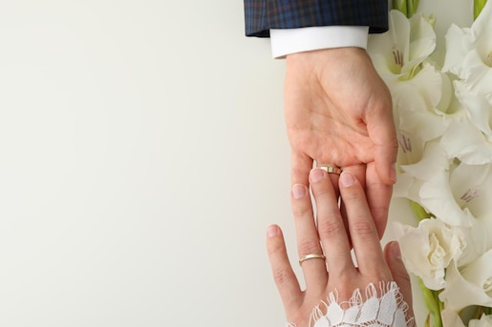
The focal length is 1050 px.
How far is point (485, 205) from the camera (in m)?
0.803
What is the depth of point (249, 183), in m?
0.846
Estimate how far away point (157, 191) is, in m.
0.846
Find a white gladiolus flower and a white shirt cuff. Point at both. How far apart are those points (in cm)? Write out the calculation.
White gladiolus flower: at (430, 250), depth ≈ 78.6 cm
White shirt cuff: at (316, 38), depth ≈ 78.6 cm
Difference in the image plane ≈ 18.1 cm
Depth difference = 78.6 − 78.6 = 0.0 cm
Total distance = √(difference in the image plane² + depth difference²) = √(18.1² + 0.0²) = 18.1 cm
